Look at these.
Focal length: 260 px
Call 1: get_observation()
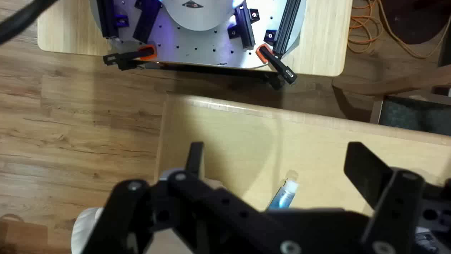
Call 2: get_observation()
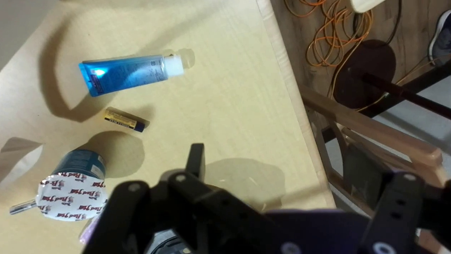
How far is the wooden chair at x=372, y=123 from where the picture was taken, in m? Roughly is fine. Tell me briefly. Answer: About 0.7 metres from the camera.
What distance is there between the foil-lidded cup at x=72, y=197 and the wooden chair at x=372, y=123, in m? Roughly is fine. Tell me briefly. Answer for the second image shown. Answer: About 0.7 metres, straight-line.
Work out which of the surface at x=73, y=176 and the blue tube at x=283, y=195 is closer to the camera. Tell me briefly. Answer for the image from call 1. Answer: The blue tube at x=283, y=195, I think.
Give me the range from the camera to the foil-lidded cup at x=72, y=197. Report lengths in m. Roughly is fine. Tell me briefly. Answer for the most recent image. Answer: The foil-lidded cup at x=72, y=197 sits about 0.4 metres away.
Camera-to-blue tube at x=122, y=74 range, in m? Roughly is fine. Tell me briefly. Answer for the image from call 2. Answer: It's roughly 0.4 metres from the lens.
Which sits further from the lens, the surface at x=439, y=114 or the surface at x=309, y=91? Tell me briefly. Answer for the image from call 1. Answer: The farther one is the surface at x=309, y=91.
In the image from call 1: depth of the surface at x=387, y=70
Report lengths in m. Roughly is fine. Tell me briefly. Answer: Its depth is about 1.4 metres.
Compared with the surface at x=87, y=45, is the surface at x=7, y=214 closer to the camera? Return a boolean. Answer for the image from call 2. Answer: False
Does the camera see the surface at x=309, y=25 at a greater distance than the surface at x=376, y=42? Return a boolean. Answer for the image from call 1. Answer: False
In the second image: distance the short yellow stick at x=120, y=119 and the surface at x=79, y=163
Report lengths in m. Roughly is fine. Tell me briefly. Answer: Roughly 0.1 metres in a straight line.
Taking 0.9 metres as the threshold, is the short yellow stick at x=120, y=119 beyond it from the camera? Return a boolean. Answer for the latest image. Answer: False
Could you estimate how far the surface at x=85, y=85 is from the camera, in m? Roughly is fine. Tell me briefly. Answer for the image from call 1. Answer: Roughly 1.3 metres from the viewpoint.
